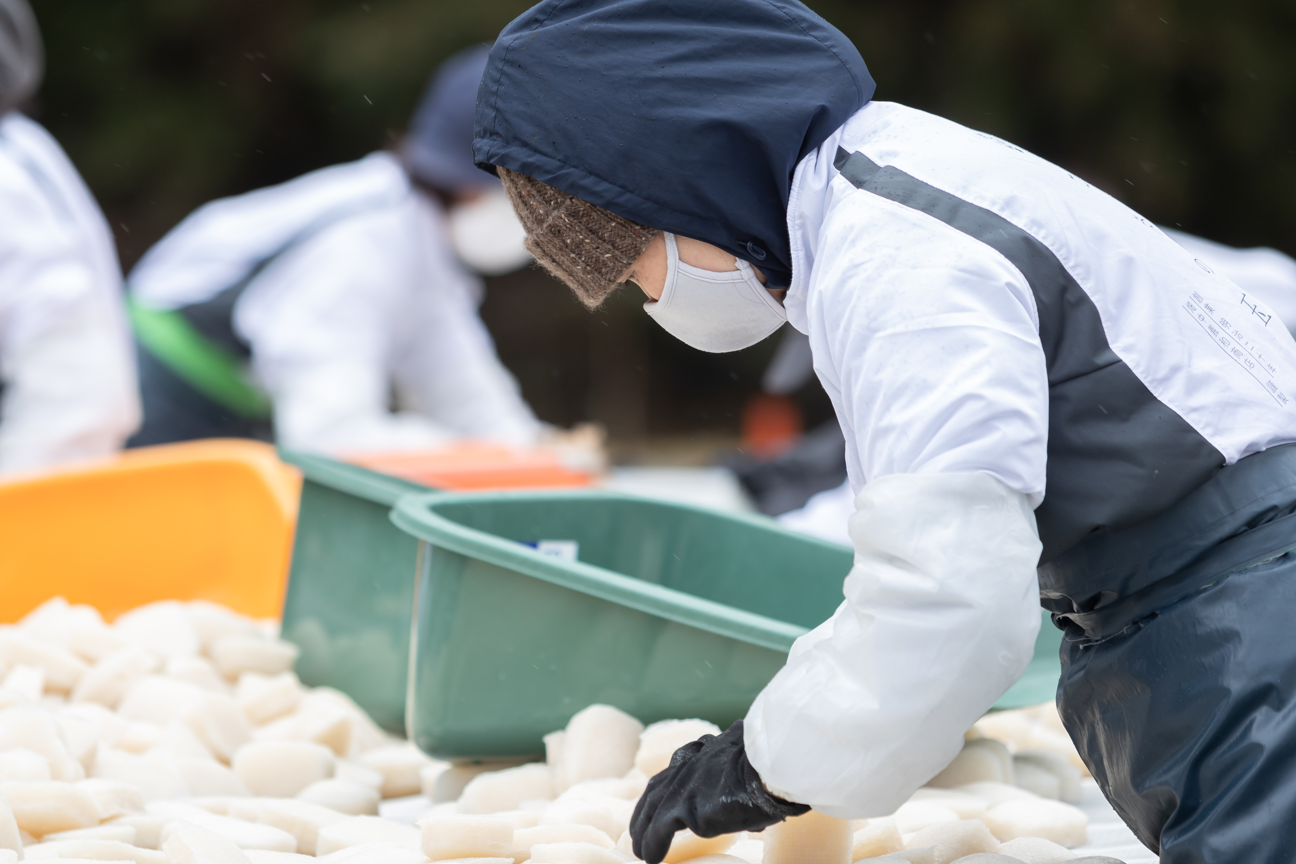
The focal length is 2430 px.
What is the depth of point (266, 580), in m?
2.906
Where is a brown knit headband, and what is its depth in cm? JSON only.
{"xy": [575, 236], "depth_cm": 176.2}
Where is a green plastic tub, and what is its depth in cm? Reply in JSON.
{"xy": [605, 615], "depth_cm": 212.7}
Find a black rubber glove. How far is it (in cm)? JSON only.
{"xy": [705, 796], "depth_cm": 170.1}
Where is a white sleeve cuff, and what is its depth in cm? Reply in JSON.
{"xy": [904, 646], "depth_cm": 156.9}
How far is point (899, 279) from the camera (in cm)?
160.2
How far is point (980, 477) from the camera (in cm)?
155.9
